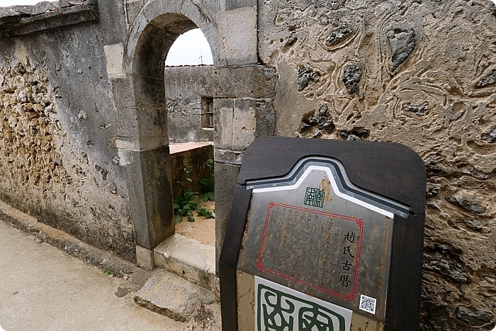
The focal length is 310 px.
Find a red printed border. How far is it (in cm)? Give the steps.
Pixel: (305, 283)
Opposite edges: (265, 225), (357, 277)
Size in pixels = √((357 − 265)² + (277 − 225)²) = 106 px
Physical size ≈ 30.0 cm
Distance from the camera = focal length × physical size / size in pixels = 310 × 30.0 / 106 = 87.7 cm
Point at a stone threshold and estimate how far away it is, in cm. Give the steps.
Pixel: (188, 261)
Opposite edges: (160, 244), (218, 280)
Size in pixels = √((218 − 160)² + (280 − 244)²) = 68 px
Physical size ≈ 46.7 cm
Distance from the camera = focal length × physical size / size in pixels = 310 × 46.7 / 68 = 212.9 cm
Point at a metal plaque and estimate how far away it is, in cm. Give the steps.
Pixel: (319, 244)
Opposite edges: (282, 177), (371, 319)
Size in pixels = √((371 − 282)² + (319 − 177)²) = 168 px
Physical size ≈ 51.3 cm
Distance from the camera = focal length × physical size / size in pixels = 310 × 51.3 / 168 = 94.7 cm
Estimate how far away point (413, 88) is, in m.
1.182
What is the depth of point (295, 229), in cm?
99.1
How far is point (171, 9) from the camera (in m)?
1.645
